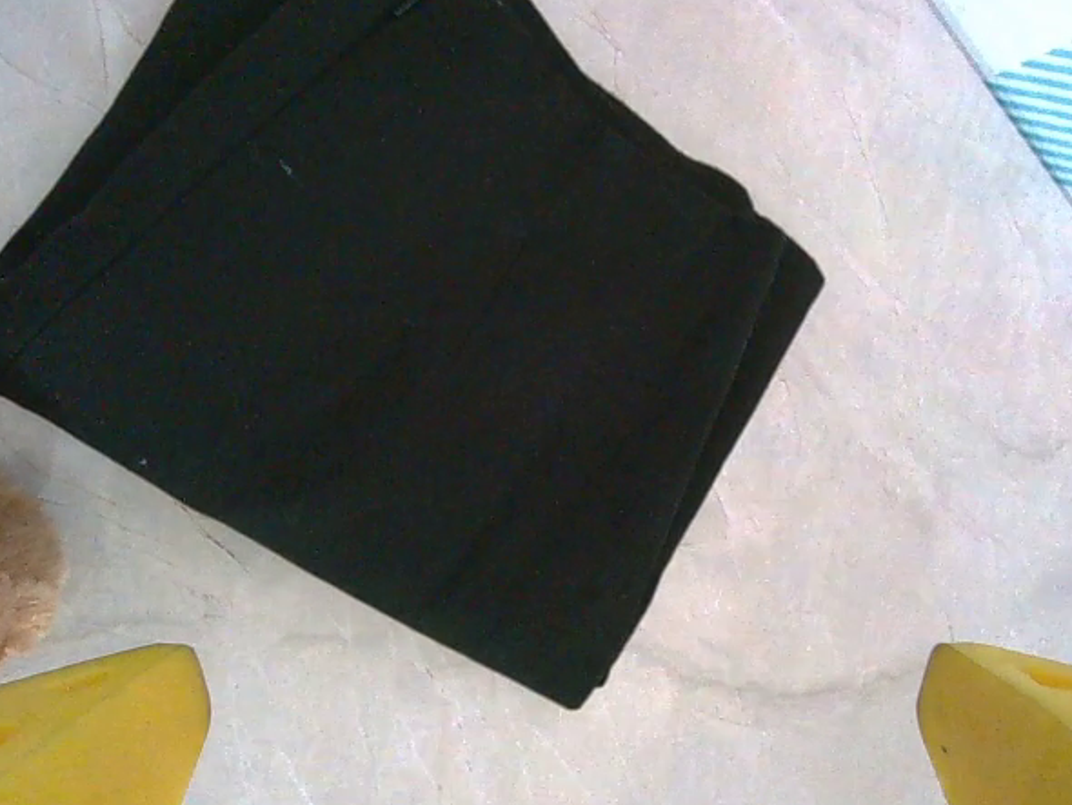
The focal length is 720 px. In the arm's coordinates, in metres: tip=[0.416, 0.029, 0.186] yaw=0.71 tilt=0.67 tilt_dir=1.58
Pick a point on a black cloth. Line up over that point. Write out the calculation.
Black cloth: at (367, 278)
Spot straight below the gripper: (353, 550)
Offset right in the picture ~ 0.004 m
Offset up in the picture ~ 0.081 m
Picture right, in the arm's axes = (cos(yaw), sin(yaw)) = (cos(0.71), sin(0.71)) = (0.758, 0.652)
Picture up, in the arm's axes = (-sin(yaw), cos(yaw)) = (-0.652, 0.758)
Move = offset right * picture right + offset up * picture up = 0.004 * (0.758, 0.652) + 0.081 * (-0.652, 0.758) = (-0.050, 0.064) m
Target = tip + move = (0.416, 0.029) + (-0.050, 0.064) = (0.366, 0.093) m
Distance to move = sqrt((-0.050)**2 + 0.064**2) = 0.081 m
Lined up already (within 0.02 m)? 0.081 >= 0.02, so no
